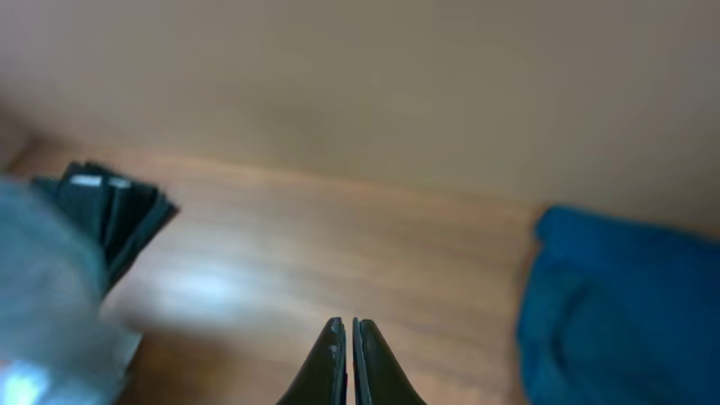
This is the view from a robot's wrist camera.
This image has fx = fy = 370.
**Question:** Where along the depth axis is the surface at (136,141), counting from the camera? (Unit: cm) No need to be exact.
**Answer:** 78

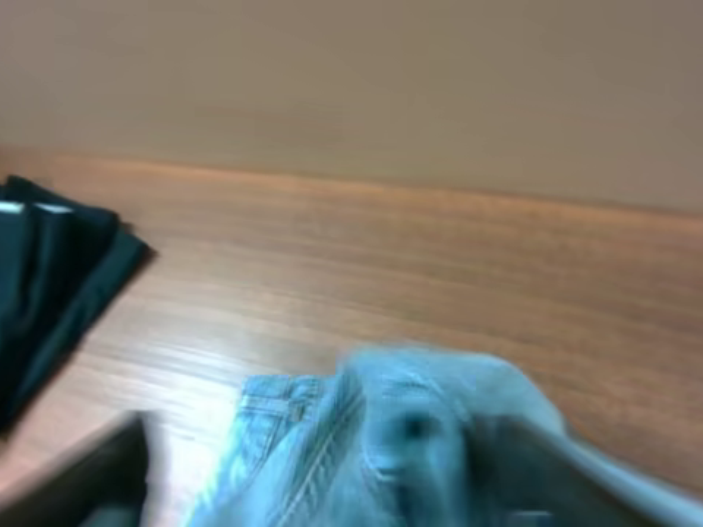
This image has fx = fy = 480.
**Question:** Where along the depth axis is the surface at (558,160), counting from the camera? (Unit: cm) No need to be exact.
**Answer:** 38

